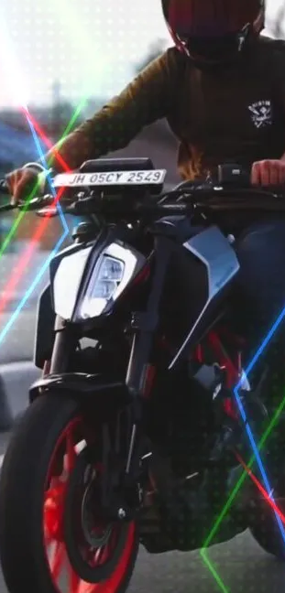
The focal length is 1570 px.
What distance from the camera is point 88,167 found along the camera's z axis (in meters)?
3.73

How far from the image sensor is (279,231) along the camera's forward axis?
3.99 meters

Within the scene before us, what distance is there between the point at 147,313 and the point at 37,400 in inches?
12.8

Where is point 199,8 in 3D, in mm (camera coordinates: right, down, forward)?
(146, -739, 4022)

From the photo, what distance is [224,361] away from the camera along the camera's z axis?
12.8 feet

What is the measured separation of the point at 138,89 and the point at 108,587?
1.41m

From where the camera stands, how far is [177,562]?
4.58 m

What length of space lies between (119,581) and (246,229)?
95 centimetres

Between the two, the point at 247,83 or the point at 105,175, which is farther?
the point at 247,83

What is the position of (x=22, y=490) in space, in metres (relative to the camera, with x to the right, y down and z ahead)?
(-0.26, 0.42, 3.41)

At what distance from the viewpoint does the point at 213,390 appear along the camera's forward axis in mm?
3743

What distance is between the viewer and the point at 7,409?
296 inches

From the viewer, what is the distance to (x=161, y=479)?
12.1ft

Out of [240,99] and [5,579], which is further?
[240,99]

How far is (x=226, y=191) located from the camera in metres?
3.62

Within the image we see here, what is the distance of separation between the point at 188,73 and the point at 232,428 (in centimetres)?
106

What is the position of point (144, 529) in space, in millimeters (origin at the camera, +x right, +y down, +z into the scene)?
(4, 558, 3743)

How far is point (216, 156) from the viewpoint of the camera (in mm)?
4315

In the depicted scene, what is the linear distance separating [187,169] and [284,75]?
0.40 m

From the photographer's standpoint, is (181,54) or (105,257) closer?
(105,257)

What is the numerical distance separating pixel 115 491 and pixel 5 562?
0.30 m
